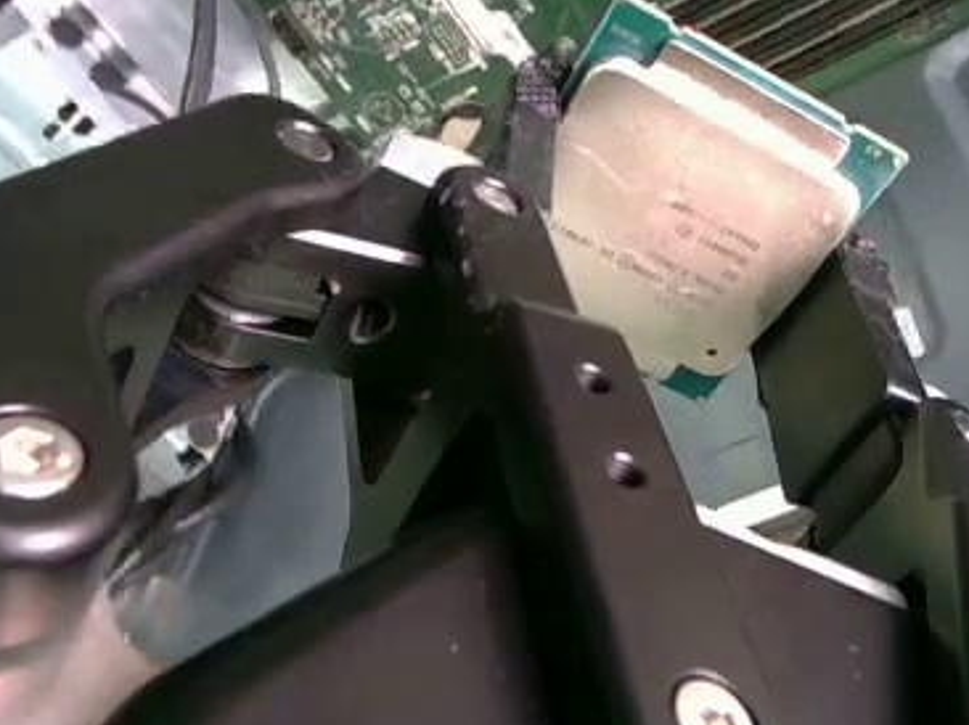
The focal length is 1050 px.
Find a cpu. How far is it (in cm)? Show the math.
Location: (689, 234)
Opposite edges: (557, 132), (805, 280)
Size in the image = √((805 - 557)² + (280 - 132)²) = 289 px
Actual size ≈ 4.1 cm
Distance = focal length · actual size / size in the image = 1050 · 4.1 / 289 = 14.9 cm
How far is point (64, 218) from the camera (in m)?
0.080
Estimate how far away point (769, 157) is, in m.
0.139
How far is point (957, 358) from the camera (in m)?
0.211
